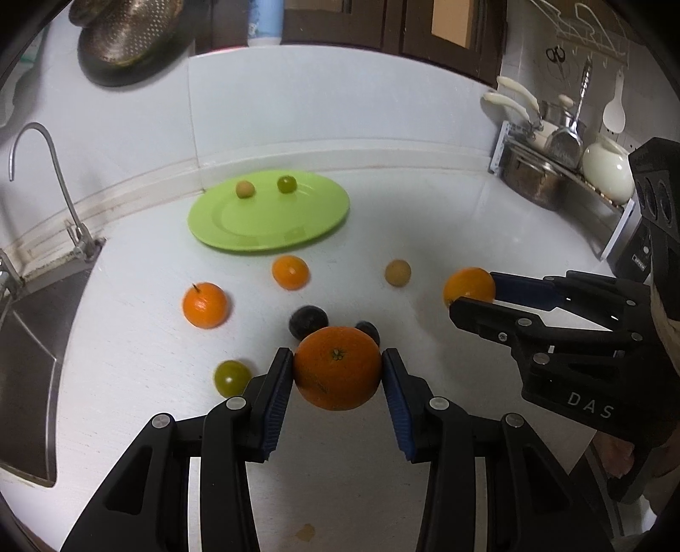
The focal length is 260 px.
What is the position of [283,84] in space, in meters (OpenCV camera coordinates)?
(-0.087, -0.333, 0.324)

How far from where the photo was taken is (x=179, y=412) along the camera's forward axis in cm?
15.1

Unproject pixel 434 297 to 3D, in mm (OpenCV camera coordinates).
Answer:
(97, 9, 248)

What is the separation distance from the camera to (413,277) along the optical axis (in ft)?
0.874

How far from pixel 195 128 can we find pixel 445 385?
1.578 ft

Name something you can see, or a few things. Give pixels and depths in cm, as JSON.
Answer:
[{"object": "stem", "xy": [197, 288], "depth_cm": 18.8}, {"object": "plate", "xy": [265, 216], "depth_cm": 32.6}, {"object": "worktop", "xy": [468, 237], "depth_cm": 33.2}]

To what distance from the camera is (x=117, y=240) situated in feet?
0.960

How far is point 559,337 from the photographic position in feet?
0.263

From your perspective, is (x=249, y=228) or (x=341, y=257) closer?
(x=341, y=257)

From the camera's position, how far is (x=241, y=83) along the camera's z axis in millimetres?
298

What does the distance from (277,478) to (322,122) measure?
0.496 metres

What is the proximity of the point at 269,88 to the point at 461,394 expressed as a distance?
0.479 metres

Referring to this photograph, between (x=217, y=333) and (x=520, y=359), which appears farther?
(x=217, y=333)

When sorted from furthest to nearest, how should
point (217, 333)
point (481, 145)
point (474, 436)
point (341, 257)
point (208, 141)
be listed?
1. point (481, 145)
2. point (208, 141)
3. point (341, 257)
4. point (217, 333)
5. point (474, 436)

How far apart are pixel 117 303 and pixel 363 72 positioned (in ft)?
1.679

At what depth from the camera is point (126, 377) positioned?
160mm

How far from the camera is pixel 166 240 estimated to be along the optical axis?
0.292m

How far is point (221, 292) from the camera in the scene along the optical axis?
0.668 feet
